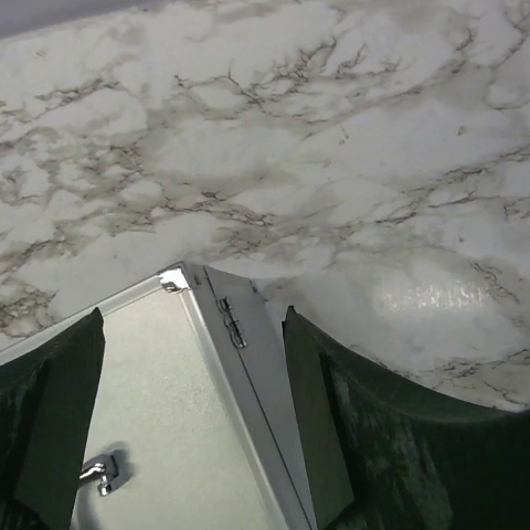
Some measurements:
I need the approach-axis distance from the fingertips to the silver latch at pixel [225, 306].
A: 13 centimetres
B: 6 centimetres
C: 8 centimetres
B: 6 centimetres
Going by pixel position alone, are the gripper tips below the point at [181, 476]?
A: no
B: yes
A: no
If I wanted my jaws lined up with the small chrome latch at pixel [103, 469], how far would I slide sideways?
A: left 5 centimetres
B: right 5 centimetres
A: left 5 centimetres
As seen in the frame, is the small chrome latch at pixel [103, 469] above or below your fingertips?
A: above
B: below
B: below
